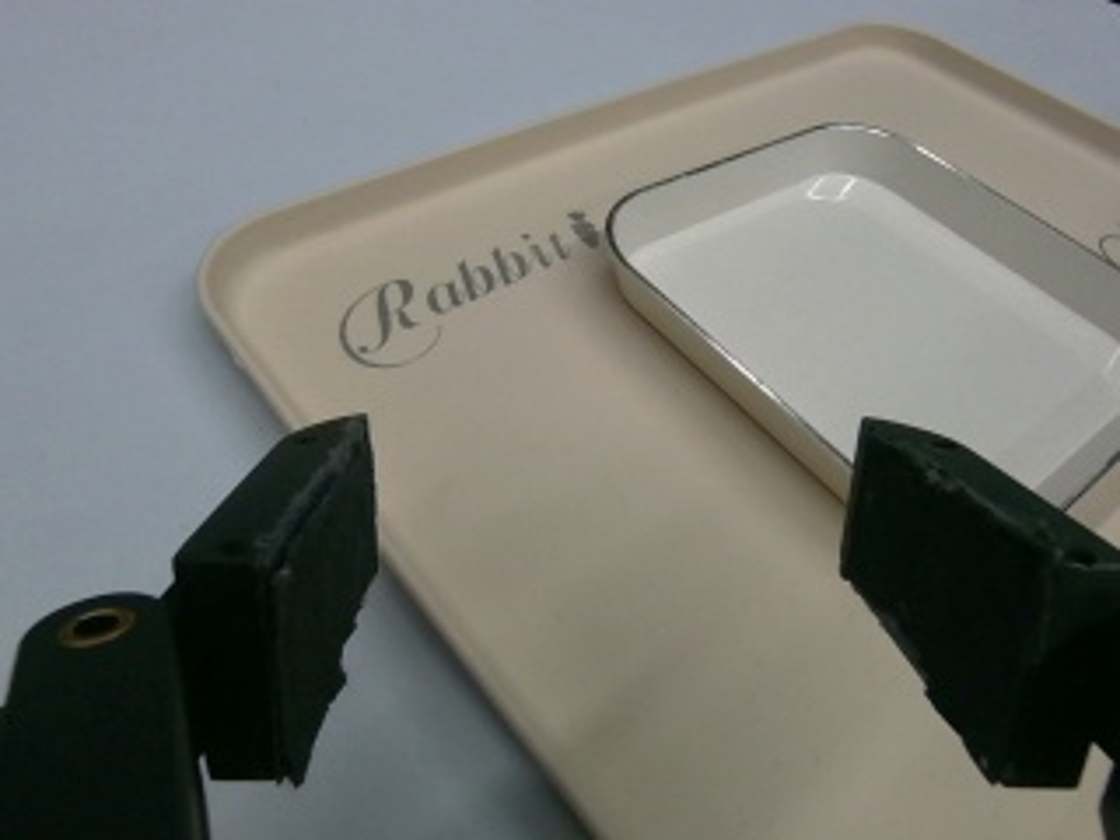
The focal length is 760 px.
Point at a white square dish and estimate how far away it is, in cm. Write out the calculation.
Position in the image: (848, 278)
Edge pixels: (739, 154), (1094, 481)
Span in pixels = √((1094 − 739)² + (481 − 154)²) = 483 px
Actual span ≈ 15.7 cm
Depth = focal length × actual span / span in pixels = 760 × 15.7 / 483 = 24.7 cm
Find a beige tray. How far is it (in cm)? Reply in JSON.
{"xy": [610, 530], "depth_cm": 18.9}
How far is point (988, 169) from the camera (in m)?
0.323
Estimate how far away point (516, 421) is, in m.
0.208
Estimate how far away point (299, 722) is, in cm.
7.3
